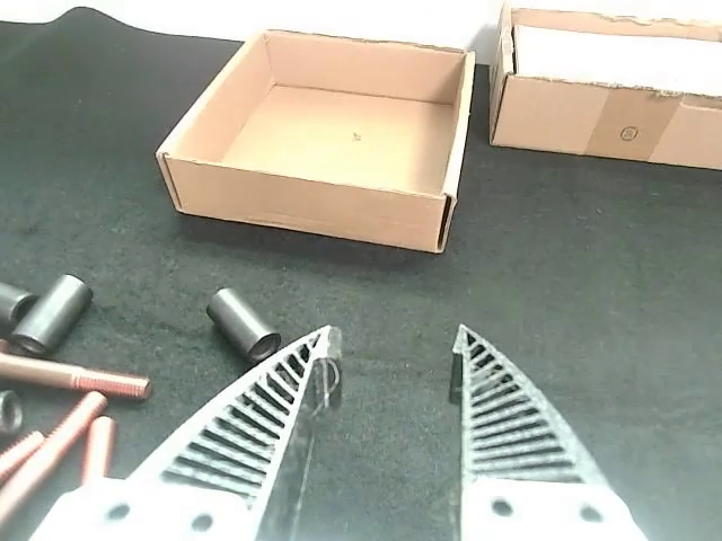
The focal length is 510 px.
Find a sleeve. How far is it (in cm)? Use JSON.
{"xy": [243, 325], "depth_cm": 22.6}
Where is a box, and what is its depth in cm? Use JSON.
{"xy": [310, 207], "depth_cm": 26.7}
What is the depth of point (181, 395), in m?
0.22
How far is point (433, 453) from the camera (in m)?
0.21
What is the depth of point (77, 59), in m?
0.41
